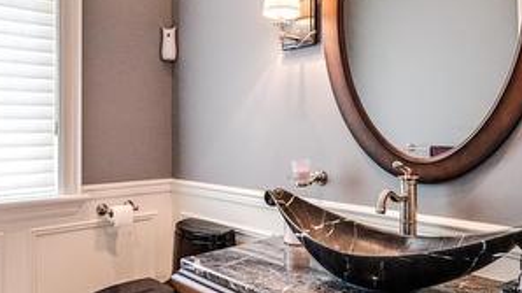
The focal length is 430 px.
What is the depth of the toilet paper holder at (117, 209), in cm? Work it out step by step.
Opposite edges: (96, 213), (138, 208)
Physical size ~ 22.1 cm
Size in the image = sqrt((138 - 96)**2 + (213 - 208)**2) = 42 px
Depth = focal length * physical size / size in the image = 430 * 22.1 / 42 = 226.3 cm
